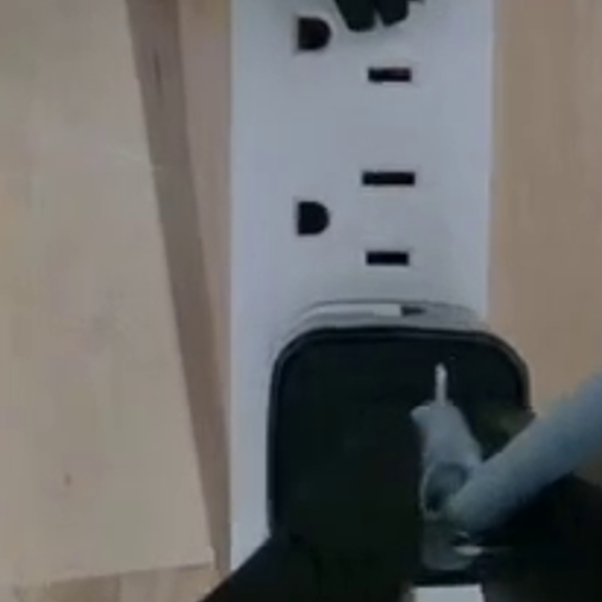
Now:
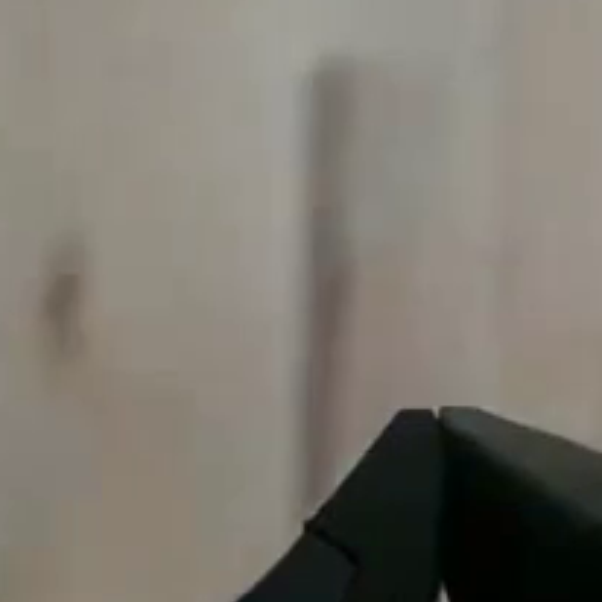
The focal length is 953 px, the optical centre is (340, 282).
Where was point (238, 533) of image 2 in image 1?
[142, 192]
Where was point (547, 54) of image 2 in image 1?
out of view
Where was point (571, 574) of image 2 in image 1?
on the gripper
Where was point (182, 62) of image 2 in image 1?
out of view
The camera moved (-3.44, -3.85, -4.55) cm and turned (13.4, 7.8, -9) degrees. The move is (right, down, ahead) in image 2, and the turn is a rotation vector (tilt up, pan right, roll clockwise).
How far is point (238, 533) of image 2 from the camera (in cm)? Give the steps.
In image 1: (142, 192)
Lens distortion: small
Without the rotation = (142, 192) rotated by (-13.4, -7.8, 9) degrees = (1, 374)
Disparity in x = 1 - 238 = -237 px
Pixels from centre = 1 - 340 = -339 px
Depth = (focal length × move right - pixels from centre × move ahead) / disparity = (953 × (-3.44) - (-339) × (-4.55)) / (-237) = (-3278.32 - 1542.45) / (-237) = -4820.77 / (-237) = 20.3 cm
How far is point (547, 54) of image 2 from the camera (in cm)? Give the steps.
In image 1: out of view, so can't triangulate
Depth ≈ 22.6 cm
